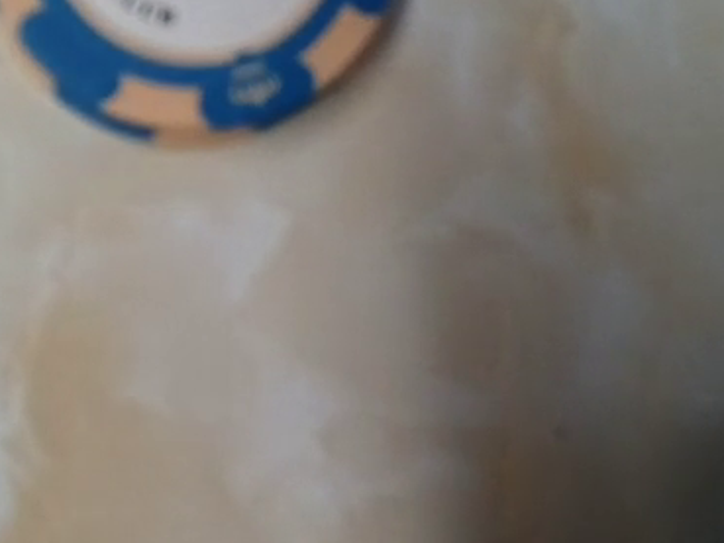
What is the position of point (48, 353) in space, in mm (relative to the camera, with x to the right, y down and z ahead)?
(-30, 8, 94)

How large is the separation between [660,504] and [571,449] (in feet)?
0.042

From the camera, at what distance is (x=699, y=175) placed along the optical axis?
0.110m

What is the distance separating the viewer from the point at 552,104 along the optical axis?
106 mm

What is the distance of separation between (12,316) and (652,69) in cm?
7.3

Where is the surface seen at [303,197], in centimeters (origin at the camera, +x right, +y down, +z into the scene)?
(-0.6, -0.7, 10.0)

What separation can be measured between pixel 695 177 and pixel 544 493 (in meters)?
0.039

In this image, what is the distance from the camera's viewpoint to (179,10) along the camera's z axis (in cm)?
9.2

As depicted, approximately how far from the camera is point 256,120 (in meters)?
0.094

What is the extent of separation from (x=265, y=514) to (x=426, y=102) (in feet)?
0.148

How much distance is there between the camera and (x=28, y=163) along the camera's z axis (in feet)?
0.307

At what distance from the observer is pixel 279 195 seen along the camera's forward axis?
0.099 m

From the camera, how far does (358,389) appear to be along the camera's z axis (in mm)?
101

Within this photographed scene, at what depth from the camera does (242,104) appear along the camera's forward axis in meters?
0.093

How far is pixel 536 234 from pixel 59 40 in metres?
0.052

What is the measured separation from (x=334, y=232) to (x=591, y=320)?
29mm

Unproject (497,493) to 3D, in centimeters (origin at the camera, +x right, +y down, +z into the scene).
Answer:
(1.4, 2.3, 10.4)

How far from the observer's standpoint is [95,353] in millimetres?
95
